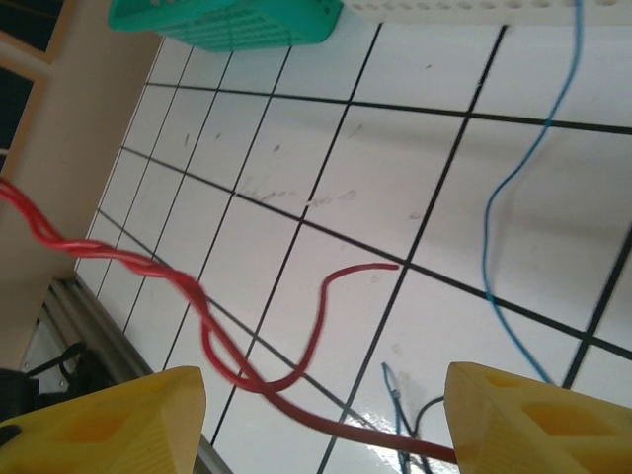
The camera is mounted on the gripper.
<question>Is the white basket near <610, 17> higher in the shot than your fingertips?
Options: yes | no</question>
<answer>yes</answer>
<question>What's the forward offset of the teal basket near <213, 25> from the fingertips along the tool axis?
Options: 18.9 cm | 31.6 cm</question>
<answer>31.6 cm</answer>
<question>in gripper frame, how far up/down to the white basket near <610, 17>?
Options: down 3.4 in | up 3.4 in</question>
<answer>up 3.4 in</answer>
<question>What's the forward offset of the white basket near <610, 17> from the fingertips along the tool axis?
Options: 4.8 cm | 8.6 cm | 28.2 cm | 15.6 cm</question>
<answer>15.6 cm</answer>
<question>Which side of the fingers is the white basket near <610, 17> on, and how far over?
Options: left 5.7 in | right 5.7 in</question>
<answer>right 5.7 in</answer>
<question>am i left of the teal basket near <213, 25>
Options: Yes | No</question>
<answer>No</answer>
